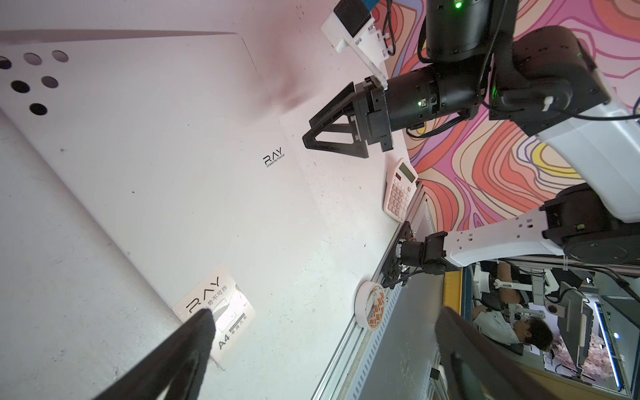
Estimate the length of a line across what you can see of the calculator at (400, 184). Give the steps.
True size ≈ 15.6 cm
Edges: (396, 220), (404, 159)
Size in the image = √((404 - 396)² + (220 - 159)²) = 62 px
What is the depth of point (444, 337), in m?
0.088
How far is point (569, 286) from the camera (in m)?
0.748
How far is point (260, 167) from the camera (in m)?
0.312
